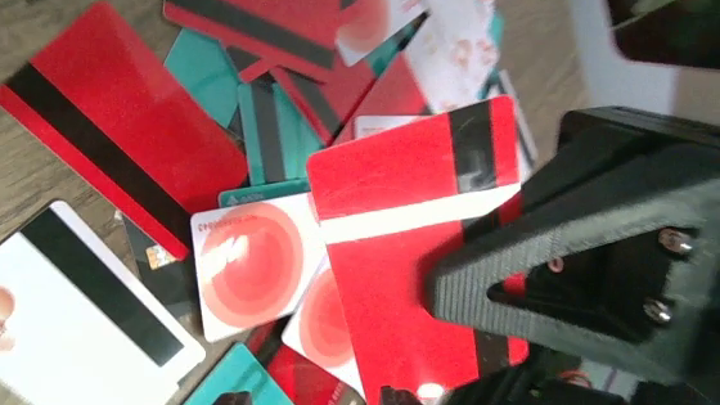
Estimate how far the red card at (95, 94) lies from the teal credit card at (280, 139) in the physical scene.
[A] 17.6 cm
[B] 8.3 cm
[B] 8.3 cm
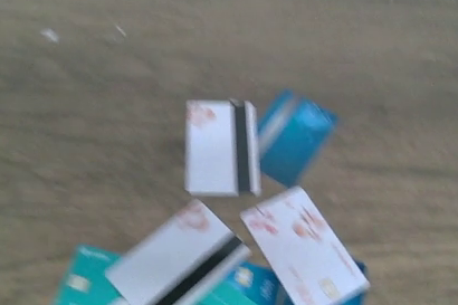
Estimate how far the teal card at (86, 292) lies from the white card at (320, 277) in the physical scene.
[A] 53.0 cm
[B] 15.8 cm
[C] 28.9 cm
[B] 15.8 cm
